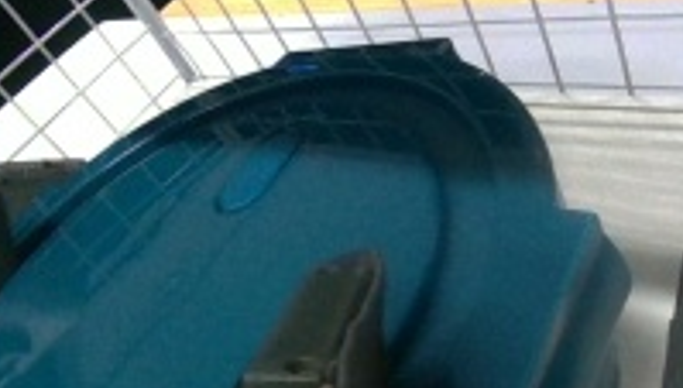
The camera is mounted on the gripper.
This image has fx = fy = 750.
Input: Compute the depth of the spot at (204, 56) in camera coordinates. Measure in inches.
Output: Depth: 18.3 in.
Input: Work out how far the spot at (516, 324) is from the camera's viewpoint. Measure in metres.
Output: It's about 0.103 m away.
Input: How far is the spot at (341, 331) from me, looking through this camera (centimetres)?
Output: 7.6 cm.
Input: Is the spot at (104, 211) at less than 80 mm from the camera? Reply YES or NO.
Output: NO.
